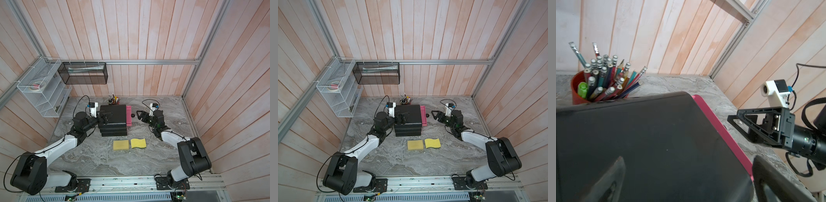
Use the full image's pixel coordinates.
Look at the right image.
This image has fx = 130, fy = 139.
To get my fingers lined up with the red cup at x=577, y=92, which way and how far do I move sideways (centimeters)? Count right as positive.
=> -17.6
Along the gripper's pointing direction, how far is the fingertip plane from the red cup at x=577, y=92 (centimeters)?
=> 12.1
